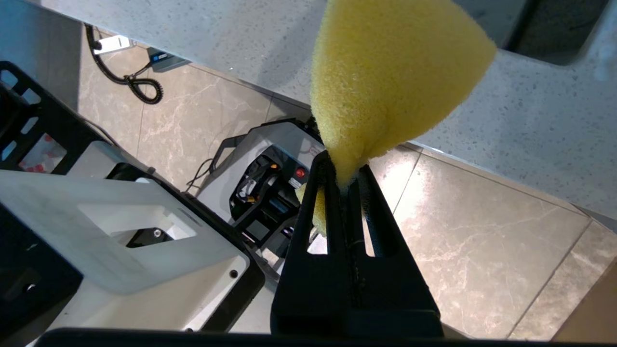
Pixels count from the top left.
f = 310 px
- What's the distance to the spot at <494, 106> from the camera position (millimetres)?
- Looks like 276 millimetres.
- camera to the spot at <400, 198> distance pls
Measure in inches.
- It's about 50.8 inches away.
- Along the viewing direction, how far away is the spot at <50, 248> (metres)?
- Roughly 0.201 metres from the viewpoint.
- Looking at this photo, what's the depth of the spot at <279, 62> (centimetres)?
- It's 33.2 centimetres away.
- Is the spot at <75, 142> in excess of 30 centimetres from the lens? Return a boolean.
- True
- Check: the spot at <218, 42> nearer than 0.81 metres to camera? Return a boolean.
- True
